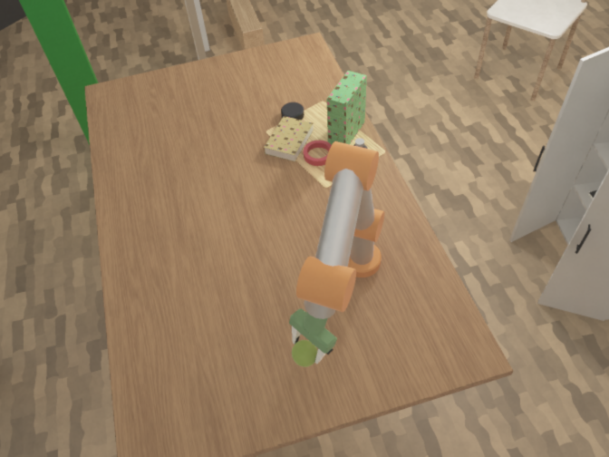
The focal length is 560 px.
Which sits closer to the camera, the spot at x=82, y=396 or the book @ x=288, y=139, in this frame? The book @ x=288, y=139
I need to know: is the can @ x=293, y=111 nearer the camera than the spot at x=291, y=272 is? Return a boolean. False
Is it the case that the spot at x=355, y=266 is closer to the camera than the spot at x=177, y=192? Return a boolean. True
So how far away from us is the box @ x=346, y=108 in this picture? ~1.81 m
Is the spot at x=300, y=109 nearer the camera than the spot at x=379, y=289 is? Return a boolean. False
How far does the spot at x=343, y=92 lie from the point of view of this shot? ~1.83 m
